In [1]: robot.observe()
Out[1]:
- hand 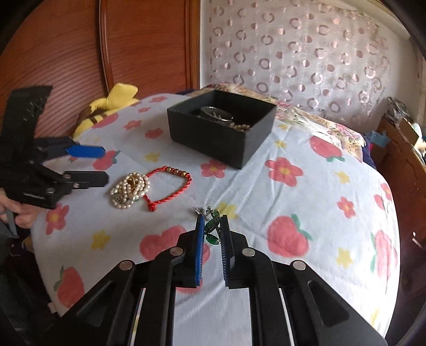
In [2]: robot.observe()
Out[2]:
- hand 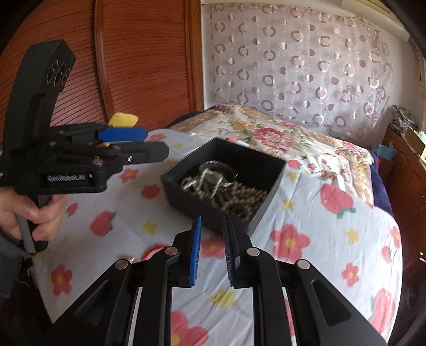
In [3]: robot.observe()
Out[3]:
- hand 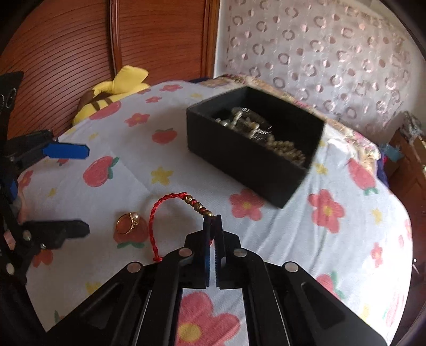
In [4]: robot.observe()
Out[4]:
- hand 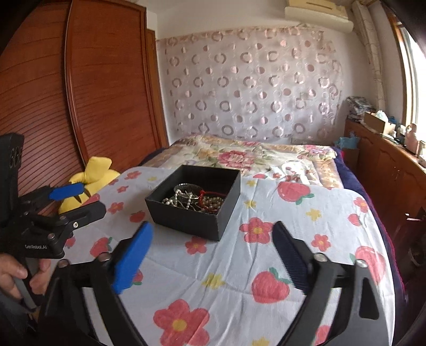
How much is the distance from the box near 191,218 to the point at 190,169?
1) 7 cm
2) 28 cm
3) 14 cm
3) 14 cm
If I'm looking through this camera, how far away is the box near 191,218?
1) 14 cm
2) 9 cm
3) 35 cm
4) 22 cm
4) 22 cm
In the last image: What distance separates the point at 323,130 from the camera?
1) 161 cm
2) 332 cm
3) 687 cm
1) 161 cm
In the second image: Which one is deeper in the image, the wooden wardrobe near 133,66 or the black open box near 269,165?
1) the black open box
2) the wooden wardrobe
2) the wooden wardrobe
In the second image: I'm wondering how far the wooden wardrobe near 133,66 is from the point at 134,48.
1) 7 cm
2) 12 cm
2) 12 cm
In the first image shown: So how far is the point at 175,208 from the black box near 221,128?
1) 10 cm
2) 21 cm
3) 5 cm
1) 10 cm
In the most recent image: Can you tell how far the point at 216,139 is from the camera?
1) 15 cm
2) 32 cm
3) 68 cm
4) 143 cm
4) 143 cm
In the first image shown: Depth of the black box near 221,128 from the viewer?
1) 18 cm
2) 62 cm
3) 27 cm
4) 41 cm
1) 18 cm
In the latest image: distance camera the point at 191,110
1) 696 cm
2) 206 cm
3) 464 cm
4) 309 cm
2) 206 cm
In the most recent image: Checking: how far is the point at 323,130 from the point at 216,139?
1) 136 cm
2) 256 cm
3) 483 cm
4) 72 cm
1) 136 cm
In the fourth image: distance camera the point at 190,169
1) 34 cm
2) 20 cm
1) 34 cm
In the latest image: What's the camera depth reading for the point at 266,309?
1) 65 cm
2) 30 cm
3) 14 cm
3) 14 cm
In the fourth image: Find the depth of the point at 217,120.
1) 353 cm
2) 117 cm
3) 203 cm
3) 203 cm
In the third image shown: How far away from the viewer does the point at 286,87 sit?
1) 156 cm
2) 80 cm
1) 156 cm
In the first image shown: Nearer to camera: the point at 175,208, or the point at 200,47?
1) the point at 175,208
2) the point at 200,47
1) the point at 175,208
